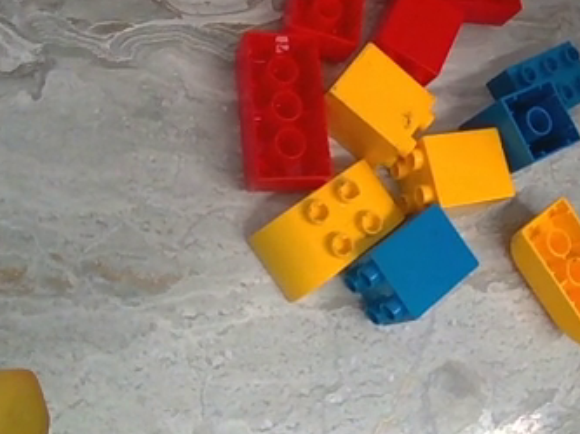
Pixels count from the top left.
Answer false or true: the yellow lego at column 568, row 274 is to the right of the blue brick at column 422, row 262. true
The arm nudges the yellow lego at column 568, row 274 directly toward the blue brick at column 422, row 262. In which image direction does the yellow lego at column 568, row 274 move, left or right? left
